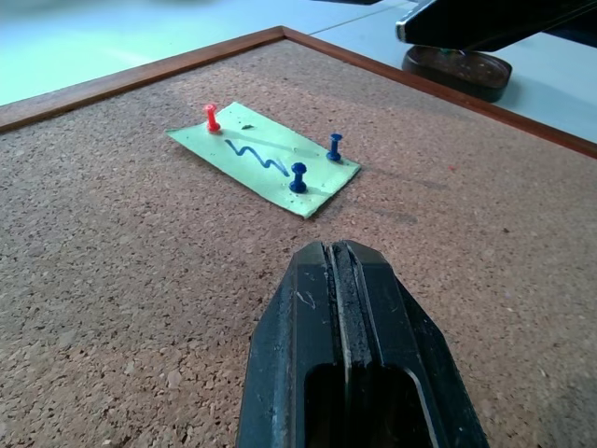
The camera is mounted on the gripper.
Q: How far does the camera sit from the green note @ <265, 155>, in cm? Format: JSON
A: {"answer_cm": 18.0}
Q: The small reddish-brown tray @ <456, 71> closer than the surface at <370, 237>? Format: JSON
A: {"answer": false}
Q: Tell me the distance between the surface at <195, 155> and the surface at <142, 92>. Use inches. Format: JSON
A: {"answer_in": 2.7}
